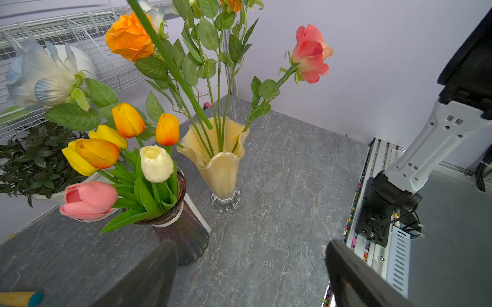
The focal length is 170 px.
L/R offset to the pale yellow vase at [219, 168]:
5.7 cm to the left.
range to the pale yellow vase at [219, 168]:
34.4 cm.
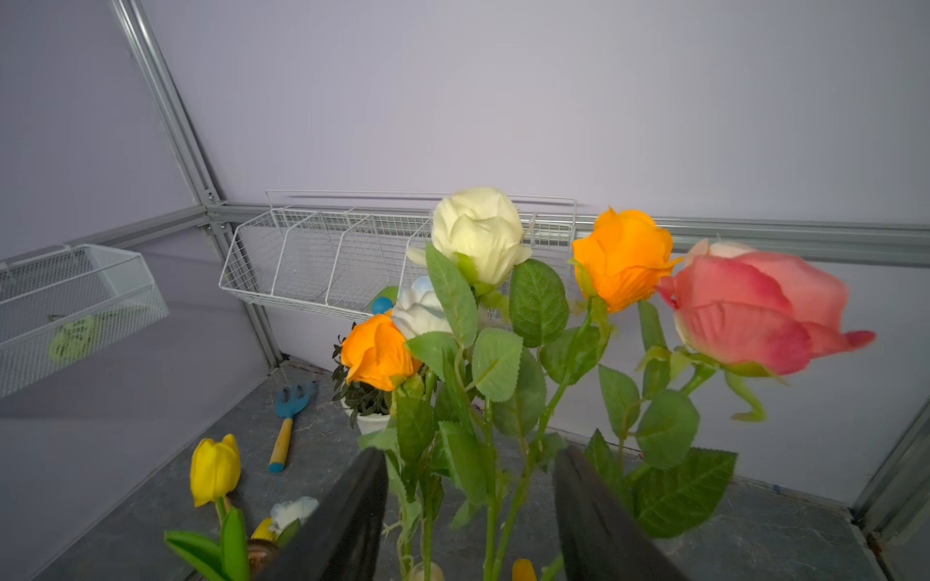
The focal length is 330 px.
L/R offset to the orange tulip at [625, 252]:
8.7 cm to the right.
range to the orange tulip at [625, 252]:
18.3 cm.
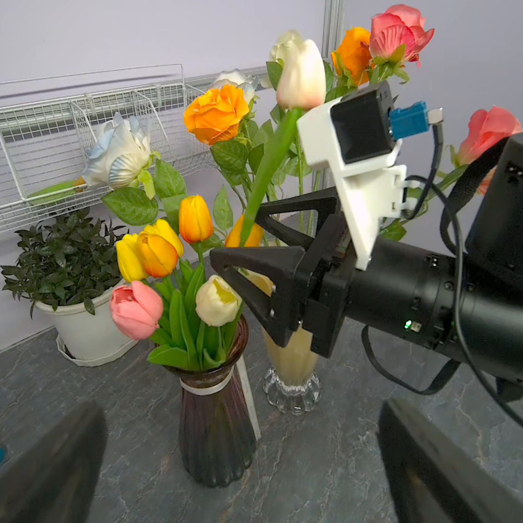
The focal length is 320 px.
L/R offset to the purple vase at [217, 443]:
2.1 cm to the left.
range to the pale tulip at [217, 301]:
25.7 cm.
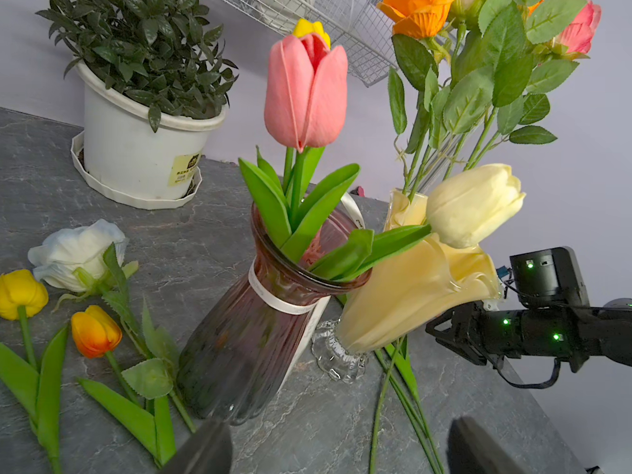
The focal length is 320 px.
L/R offset to the tulip stem at [23, 314]:
26.8 cm to the left.
range to the purple vase at [236, 358]:
27.2 cm.
